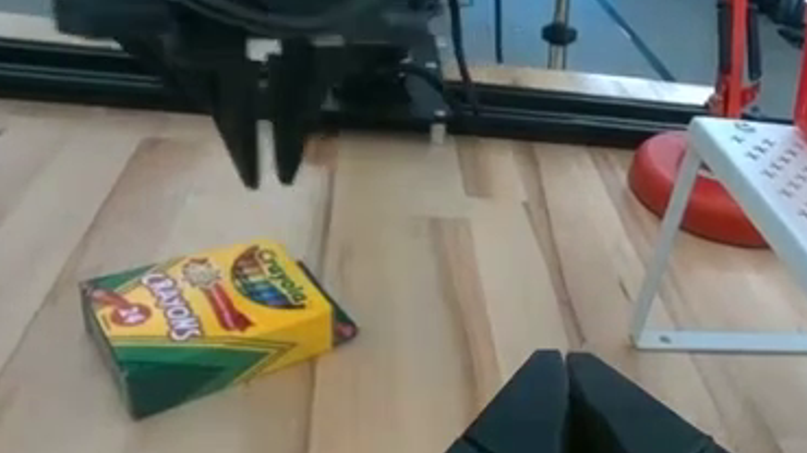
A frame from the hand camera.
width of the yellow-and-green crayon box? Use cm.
That'd be about 9.9 cm.
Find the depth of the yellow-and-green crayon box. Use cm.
32.9 cm or so.
